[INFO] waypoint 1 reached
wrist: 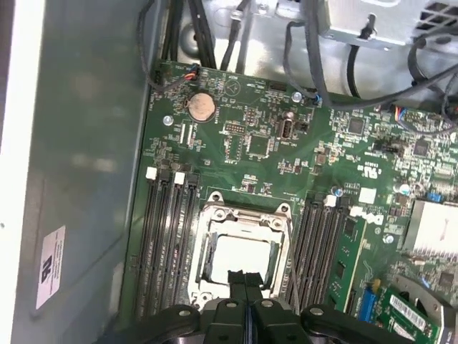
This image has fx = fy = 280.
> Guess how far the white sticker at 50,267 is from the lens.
11.6cm
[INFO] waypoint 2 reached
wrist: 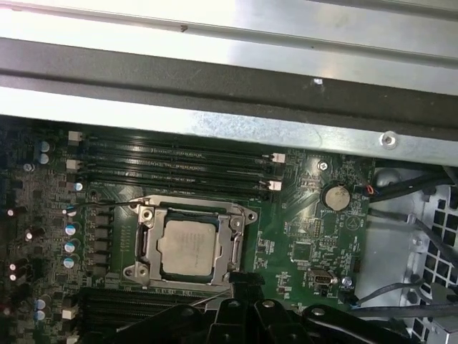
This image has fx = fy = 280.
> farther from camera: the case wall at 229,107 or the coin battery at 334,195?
The coin battery
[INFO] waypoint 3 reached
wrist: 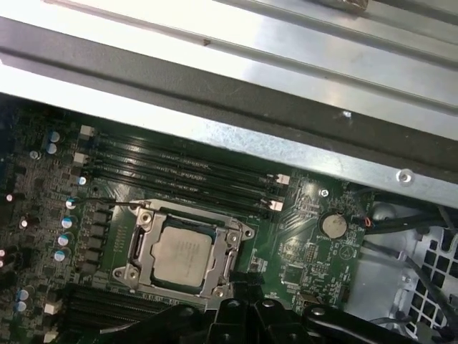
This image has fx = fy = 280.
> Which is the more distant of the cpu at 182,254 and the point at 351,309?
The point at 351,309
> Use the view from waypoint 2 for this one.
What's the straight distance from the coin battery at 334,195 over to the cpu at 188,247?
12.4cm
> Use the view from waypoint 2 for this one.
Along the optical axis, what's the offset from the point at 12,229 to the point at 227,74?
-15.1cm
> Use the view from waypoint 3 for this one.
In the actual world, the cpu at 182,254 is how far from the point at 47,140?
13.8cm
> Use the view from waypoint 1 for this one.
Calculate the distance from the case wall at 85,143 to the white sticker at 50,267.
5.4cm
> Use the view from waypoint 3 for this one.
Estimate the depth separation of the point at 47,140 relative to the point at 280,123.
14.2cm
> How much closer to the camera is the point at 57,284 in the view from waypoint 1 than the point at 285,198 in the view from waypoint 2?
10.7cm
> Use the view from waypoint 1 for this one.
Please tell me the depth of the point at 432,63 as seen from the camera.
24.0cm
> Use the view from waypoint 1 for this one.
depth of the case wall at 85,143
12.8cm
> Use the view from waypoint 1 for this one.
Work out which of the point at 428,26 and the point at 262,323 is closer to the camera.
The point at 262,323
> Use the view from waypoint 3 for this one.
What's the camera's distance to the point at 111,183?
22.5cm
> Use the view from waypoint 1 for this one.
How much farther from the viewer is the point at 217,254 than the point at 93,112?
9.6cm
